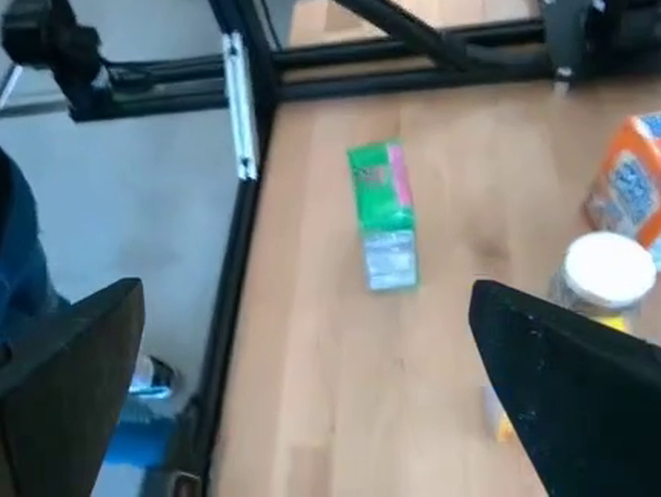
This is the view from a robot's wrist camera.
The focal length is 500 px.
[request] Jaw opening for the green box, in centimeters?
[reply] 3.6 centimetres.
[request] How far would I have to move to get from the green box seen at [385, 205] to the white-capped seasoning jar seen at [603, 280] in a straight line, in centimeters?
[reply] 13.7 centimetres.
